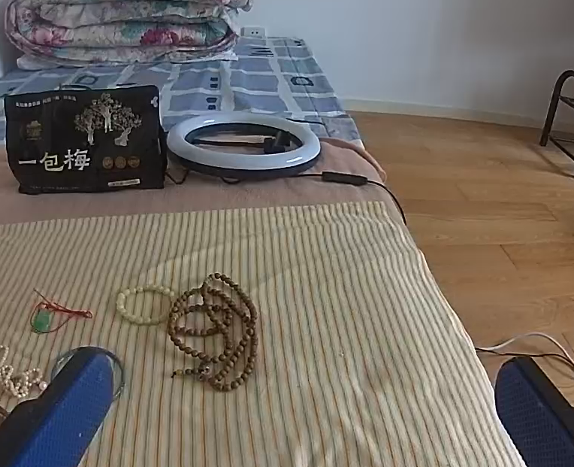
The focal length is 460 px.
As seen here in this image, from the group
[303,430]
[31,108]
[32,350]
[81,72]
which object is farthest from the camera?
[81,72]

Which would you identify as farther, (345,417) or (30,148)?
(30,148)

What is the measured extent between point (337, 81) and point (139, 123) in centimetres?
141.1

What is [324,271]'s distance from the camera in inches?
20.14

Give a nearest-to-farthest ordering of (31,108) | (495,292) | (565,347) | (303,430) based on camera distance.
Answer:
(303,430) < (31,108) < (565,347) < (495,292)

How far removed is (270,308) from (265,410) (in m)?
0.122

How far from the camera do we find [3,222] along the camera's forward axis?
55.1 cm

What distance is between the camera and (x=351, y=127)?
92.2 cm

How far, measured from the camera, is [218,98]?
3.395ft

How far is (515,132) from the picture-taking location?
1924 mm

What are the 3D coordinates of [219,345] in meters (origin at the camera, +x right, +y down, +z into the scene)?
(-0.063, 0.104, 0.420)

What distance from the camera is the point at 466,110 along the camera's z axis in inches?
77.64

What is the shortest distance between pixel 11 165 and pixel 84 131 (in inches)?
5.02

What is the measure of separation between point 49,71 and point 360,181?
1041 millimetres

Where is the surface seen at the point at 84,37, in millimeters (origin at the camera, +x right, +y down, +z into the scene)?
(-601, -571, 1182)

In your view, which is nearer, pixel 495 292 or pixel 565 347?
pixel 565 347

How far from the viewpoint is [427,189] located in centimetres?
140.8

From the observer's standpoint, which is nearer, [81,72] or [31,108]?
[31,108]

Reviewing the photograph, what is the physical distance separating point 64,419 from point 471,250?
3.906ft

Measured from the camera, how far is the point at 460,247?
1.155m

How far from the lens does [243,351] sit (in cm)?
41.6

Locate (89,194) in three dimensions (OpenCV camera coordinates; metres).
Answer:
(-0.286, -0.055, 0.625)

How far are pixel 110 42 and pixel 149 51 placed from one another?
123 mm
